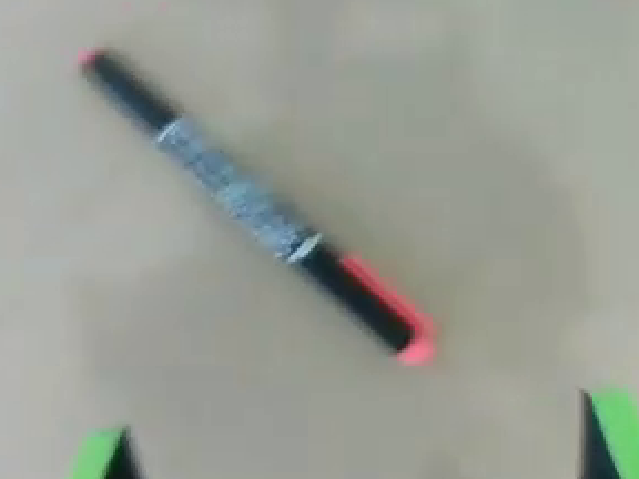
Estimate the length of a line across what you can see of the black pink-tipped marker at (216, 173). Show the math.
Real span ≈ 13.8 cm
Edge pixels: (80, 60), (431, 352)
Span in the image = √((431 − 80)² + (352 − 60)²) = 457 px
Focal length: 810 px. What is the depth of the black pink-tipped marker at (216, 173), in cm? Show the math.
Depth = focal length × real span / span in the image = 810 × 13.8 / 457 = 24.5 cm
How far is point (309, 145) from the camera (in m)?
0.239
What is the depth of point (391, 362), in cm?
24.9
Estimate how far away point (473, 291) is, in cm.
24.5
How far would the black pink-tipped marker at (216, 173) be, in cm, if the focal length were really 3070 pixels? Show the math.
Depth = focal length × real span / span in the image = 3070 × 13.8 / 457 = 92.7 cm
